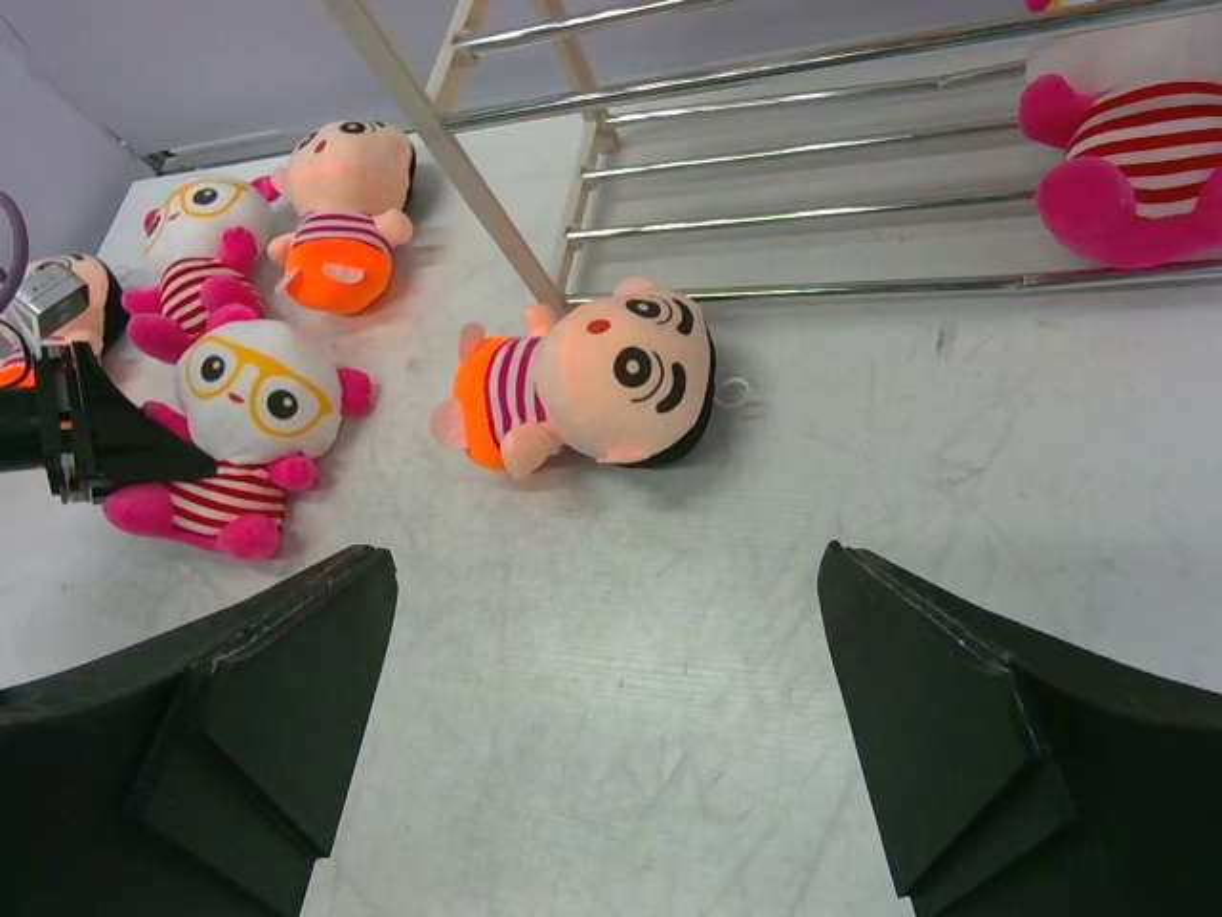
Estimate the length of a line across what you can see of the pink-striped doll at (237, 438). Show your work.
Real size ~ 17.0 cm
Edge pixels: (171, 539), (302, 340)
Apparent size = sqrt((302 - 171)**2 + (539 - 340)**2) = 238 px
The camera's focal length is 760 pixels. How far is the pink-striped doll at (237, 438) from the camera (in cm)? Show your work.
Distance = focal length * real size / apparent size = 760 * 17.0 / 238 = 54.3 cm
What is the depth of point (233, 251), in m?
0.65
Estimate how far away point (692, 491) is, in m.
0.47
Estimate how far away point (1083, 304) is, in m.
0.43
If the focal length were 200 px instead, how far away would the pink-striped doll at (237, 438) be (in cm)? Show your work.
Distance = focal length * real size / apparent size = 200 * 17.0 / 238 = 14.3 cm
